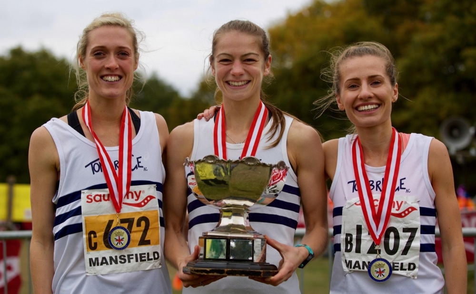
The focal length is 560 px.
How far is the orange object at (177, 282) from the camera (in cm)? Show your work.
Opposite edges: (175, 274), (179, 290)
True size ≈ 27.0 cm
Apparent size = √((179 - 175)² + (290 - 274)²) = 16 px
Depth = focal length × true size / apparent size = 560 × 27.0 / 16 = 945.0 cm
